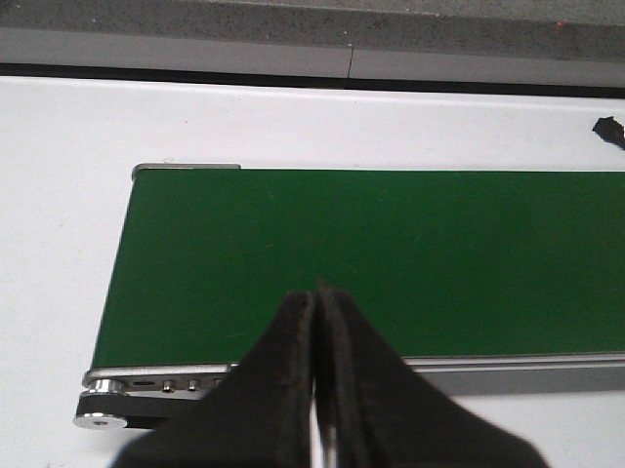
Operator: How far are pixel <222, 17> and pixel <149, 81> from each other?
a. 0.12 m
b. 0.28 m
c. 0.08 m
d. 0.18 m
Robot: a
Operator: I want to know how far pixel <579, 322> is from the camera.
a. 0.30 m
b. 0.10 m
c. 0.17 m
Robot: a
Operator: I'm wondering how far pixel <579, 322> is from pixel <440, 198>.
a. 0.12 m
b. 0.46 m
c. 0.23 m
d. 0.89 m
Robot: a
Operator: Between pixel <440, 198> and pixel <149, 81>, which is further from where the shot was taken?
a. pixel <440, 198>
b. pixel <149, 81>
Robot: b
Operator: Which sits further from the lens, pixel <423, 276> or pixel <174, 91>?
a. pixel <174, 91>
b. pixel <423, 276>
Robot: a
